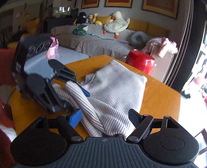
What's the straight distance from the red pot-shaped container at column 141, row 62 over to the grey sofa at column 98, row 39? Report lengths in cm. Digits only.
106.6
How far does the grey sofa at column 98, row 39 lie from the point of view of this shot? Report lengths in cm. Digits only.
147.0
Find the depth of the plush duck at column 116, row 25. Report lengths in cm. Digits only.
152.4
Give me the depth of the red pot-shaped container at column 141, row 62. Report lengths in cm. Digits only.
67.9
